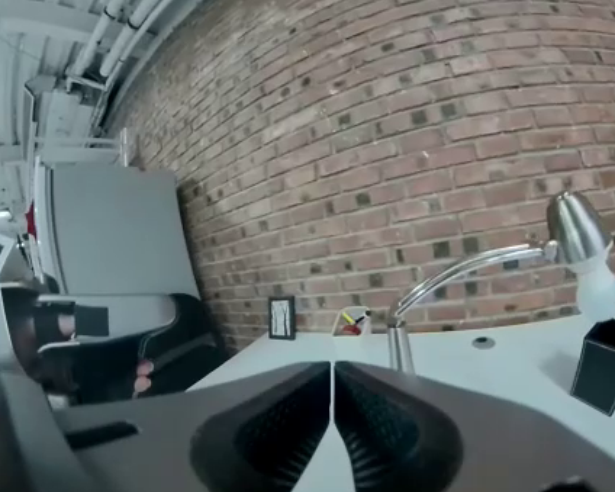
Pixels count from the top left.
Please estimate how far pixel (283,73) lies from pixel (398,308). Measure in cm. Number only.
79.5
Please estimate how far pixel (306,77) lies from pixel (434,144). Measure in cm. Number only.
44.5
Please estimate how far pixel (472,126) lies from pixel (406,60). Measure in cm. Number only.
25.6
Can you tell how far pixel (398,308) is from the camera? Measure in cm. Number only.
21.6
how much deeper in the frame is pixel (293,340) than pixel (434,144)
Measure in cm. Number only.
23.4
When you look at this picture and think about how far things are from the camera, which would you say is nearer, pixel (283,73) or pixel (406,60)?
pixel (406,60)
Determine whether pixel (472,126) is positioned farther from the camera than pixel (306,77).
no
